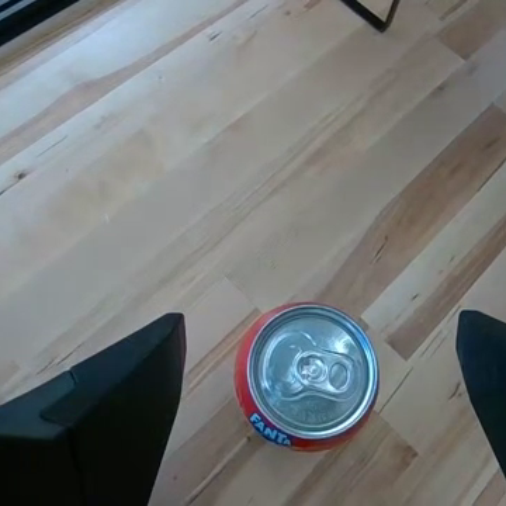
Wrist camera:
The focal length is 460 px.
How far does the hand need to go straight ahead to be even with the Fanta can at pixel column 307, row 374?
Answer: That'd be 6.2 centimetres.
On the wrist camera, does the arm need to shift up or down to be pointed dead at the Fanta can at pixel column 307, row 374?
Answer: It has to go down to point at the Fanta can at pixel column 307, row 374.
